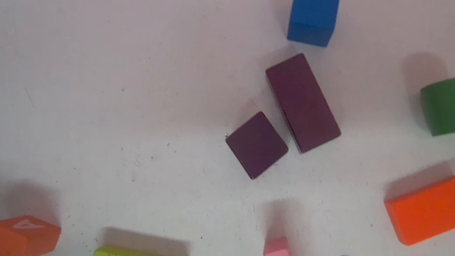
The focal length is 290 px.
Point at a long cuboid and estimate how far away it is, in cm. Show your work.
Location: (301, 102)
Opposite edges: (282, 61), (321, 144)
Size in pixels = √((321 - 282)² + (144 - 61)²) = 92 px
True size ≈ 6.0 cm
Distance from the camera = focal length · true size / size in pixels = 290 · 6.0 / 92 = 18.9 cm
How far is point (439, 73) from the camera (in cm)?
21.3
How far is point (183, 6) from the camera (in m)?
0.239
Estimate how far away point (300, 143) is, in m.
0.195
